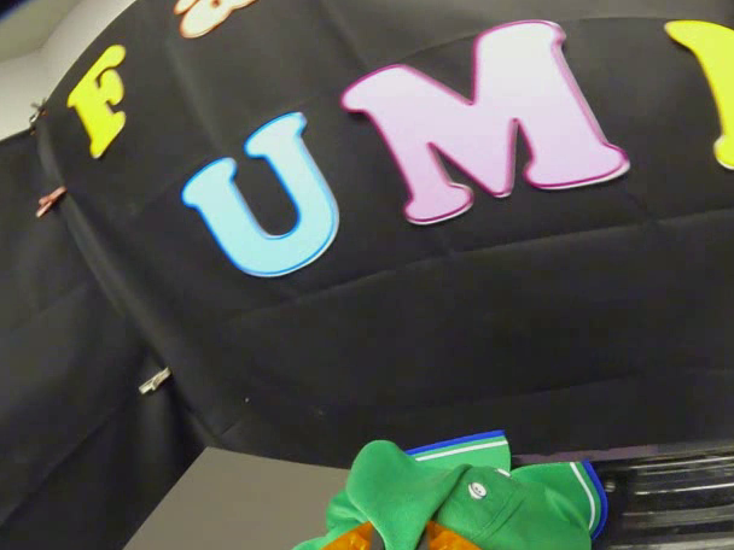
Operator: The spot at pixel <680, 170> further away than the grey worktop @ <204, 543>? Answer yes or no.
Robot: Yes.
